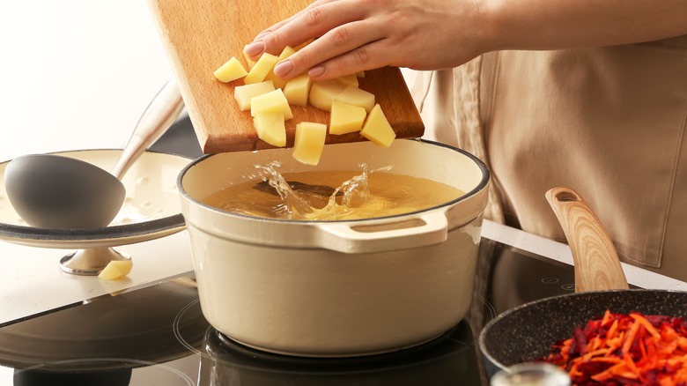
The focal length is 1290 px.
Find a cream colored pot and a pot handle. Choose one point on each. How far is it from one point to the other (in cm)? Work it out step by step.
Cream colored pot: at (336, 256), depth ≈ 93.5 cm
Pot handle: at (386, 234), depth ≈ 90.8 cm
Difference across the image ≈ 3.9 cm
Depth difference = 93.5 - 90.8 = 2.7 cm
Straight-line distance = √(difference across the image² + depth difference²) = √(3.9² + 2.7²) = 4.7 cm
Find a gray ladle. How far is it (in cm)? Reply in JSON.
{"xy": [85, 184], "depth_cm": 117.8}
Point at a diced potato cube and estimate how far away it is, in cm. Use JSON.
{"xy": [378, 128], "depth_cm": 109.9}
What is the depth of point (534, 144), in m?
1.35
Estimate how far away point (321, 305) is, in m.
0.95
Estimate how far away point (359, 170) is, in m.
1.16
